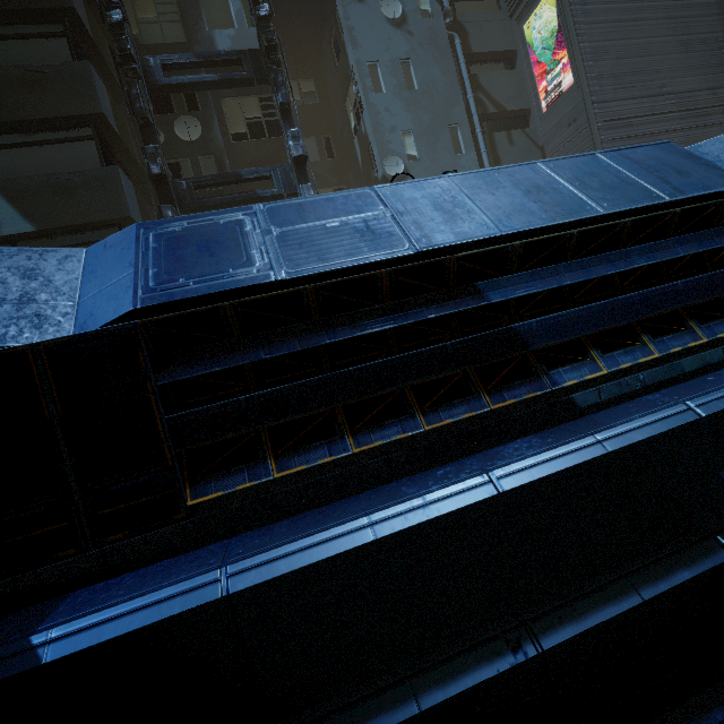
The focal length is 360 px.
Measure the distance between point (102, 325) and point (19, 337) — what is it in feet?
1.54

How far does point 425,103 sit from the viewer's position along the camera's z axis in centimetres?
1564

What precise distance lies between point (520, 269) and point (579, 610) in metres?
2.30

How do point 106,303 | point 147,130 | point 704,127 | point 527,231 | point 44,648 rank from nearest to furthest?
point 44,648 < point 106,303 < point 527,231 < point 147,130 < point 704,127

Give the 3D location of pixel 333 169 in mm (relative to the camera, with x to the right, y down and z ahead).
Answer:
(-1538, -10282, 19297)

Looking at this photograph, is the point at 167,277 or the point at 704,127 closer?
the point at 167,277

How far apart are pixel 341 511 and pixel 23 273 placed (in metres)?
2.63

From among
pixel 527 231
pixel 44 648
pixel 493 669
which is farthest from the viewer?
pixel 527 231

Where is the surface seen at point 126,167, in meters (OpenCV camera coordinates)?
(-8.30, -6.82, 12.73)

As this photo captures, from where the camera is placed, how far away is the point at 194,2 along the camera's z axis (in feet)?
45.0

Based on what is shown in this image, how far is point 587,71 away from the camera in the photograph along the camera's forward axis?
15648mm

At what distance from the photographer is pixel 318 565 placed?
5.89ft

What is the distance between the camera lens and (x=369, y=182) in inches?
667

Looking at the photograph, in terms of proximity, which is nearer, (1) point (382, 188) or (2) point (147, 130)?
(1) point (382, 188)

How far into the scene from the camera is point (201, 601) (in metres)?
1.69

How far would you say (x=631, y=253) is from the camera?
2840 millimetres

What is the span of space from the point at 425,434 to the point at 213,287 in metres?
1.72

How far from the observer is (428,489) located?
2082 mm

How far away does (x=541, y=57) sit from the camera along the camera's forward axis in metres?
28.6

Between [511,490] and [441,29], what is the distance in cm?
2080

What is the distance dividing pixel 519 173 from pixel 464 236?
3.84ft

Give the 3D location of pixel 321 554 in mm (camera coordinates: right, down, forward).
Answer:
(-201, 965, 1812)

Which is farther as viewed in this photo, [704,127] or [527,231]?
[704,127]
